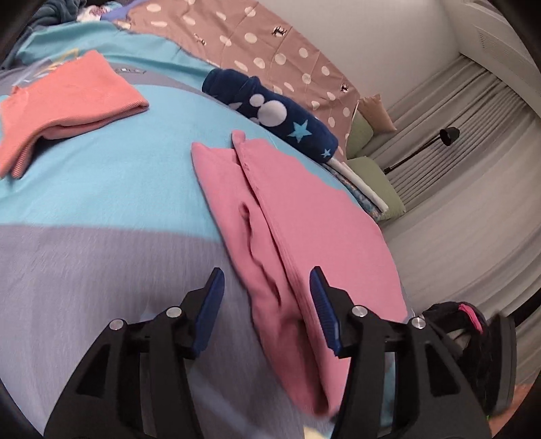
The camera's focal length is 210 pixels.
How far does the brown dotted sheet at (x=271, y=51) sit from the pink garment at (x=304, y=230) in m? ~1.068 m
How far is the surface at (x=150, y=60) from the surface at (x=218, y=257) in m? ~0.523 m
Can you estimate how far the surface at (x=149, y=301) is from the surface at (x=196, y=171) in m? ~0.107 m
please estimate depth for the brown dotted sheet at (x=271, y=51)
[m] ~0.807 m
how about the surface at (x=196, y=171), is it farther than 0.07 m from the camera
Answer yes or no. Yes
